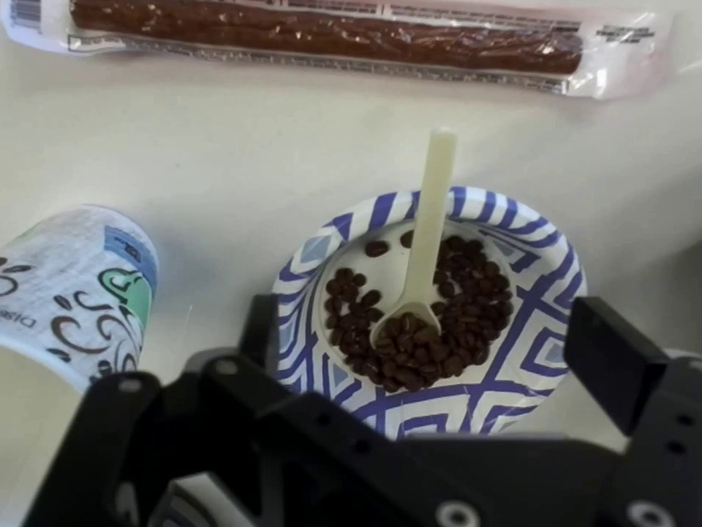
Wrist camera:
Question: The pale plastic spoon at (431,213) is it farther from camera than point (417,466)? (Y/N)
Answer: Y.

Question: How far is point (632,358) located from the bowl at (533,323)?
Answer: About 13.3 cm, straight-line.

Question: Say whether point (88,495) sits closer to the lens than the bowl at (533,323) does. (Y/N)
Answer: Y.

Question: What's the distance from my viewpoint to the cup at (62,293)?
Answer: I'd say 17.4 cm.

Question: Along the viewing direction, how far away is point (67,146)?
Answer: Estimated at 22.9 cm.

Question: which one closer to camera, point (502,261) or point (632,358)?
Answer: Point (632,358) sits closer.

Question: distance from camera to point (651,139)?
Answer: It's roughly 24.9 cm from the lens.

